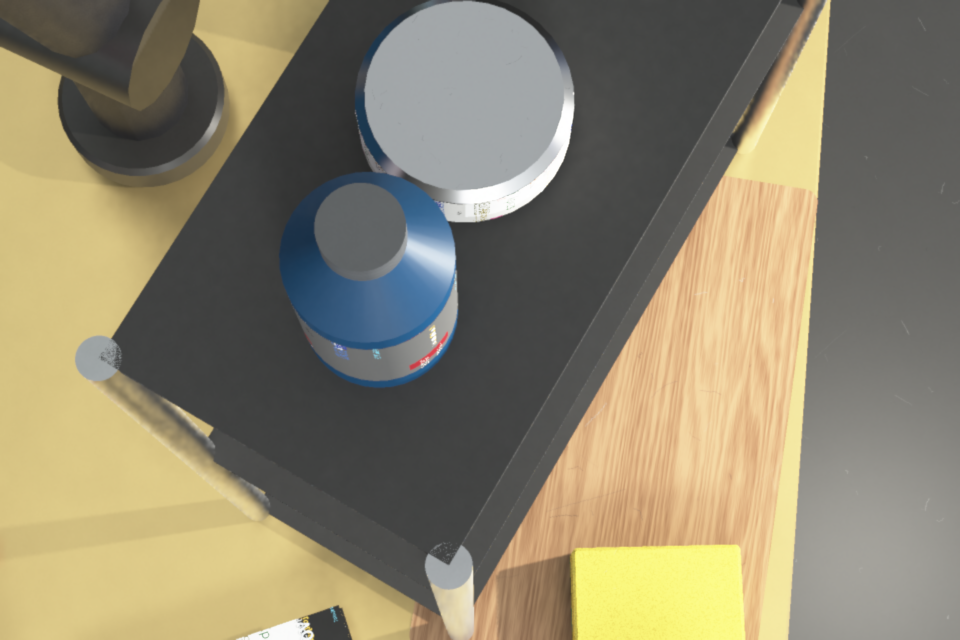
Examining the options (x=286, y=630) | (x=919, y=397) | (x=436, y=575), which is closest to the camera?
(x=436, y=575)

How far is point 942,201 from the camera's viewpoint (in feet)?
6.822

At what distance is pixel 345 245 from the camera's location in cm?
57.8

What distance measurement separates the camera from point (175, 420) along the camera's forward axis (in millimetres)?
826

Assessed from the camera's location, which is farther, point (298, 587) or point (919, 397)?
point (919, 397)

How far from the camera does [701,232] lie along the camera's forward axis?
1.251 metres

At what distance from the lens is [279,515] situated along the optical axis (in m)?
1.201

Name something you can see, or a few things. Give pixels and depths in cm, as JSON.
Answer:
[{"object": "can", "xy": [466, 105], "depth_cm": 68.4}]

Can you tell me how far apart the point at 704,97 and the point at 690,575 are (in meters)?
0.514

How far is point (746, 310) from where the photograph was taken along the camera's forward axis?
4.065 ft

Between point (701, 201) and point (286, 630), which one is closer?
point (286, 630)

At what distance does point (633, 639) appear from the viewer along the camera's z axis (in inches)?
45.47

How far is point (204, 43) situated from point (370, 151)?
1.964 feet

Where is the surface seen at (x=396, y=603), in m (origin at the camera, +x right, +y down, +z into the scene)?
(-0.056, 0.191, 1.196)

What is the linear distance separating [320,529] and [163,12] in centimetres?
36.2

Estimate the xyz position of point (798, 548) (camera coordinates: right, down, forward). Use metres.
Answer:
(0.357, 0.256, 1.992)

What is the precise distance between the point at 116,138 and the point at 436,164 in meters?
0.602

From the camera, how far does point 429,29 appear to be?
690mm
